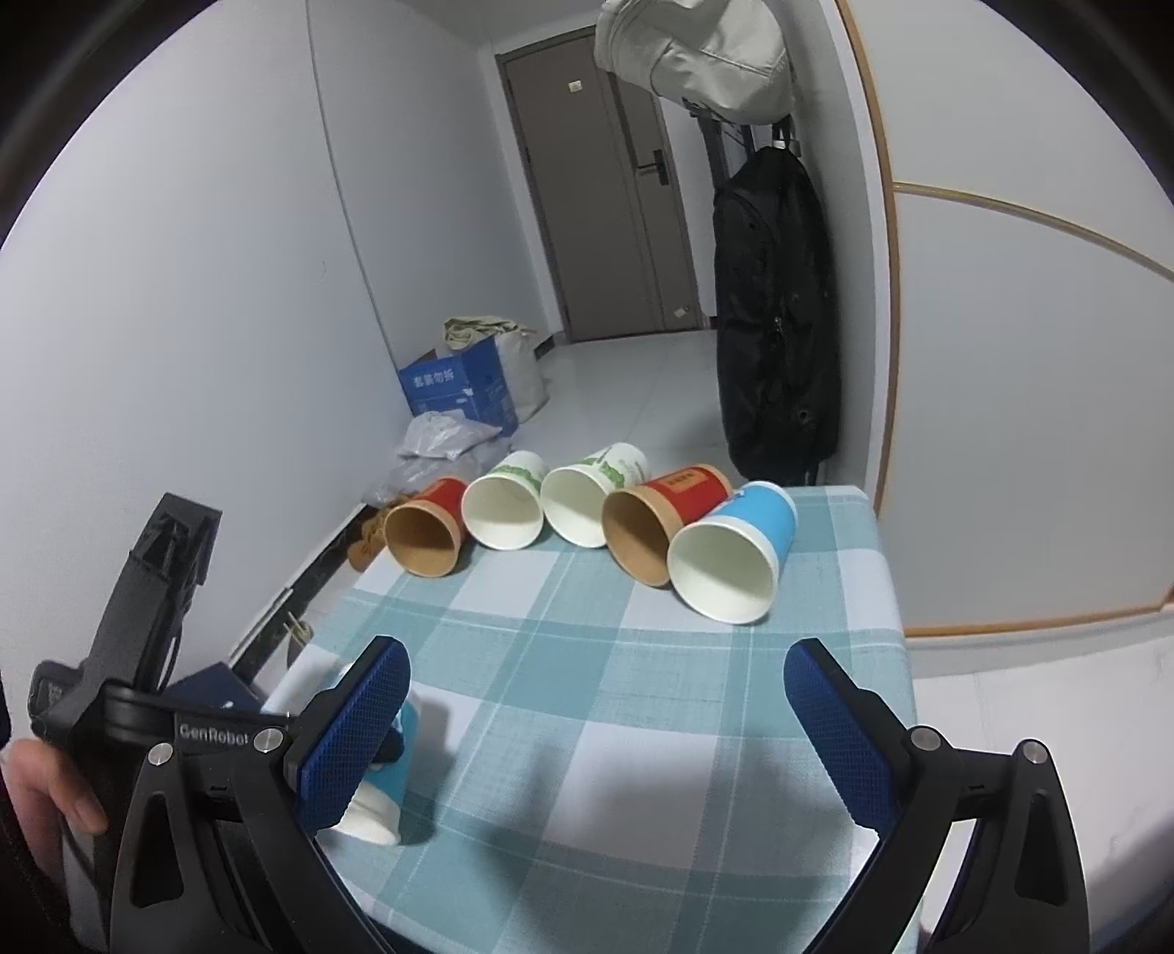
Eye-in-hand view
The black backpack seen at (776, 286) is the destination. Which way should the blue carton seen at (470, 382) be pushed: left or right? Right
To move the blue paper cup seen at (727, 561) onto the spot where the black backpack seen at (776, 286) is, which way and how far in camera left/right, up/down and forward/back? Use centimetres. 12.1 cm to the right, 28.6 cm up, 16.8 cm forward
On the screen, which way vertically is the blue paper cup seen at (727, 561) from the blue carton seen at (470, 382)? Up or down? Down
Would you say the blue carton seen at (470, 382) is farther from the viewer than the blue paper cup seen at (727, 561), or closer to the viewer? Farther
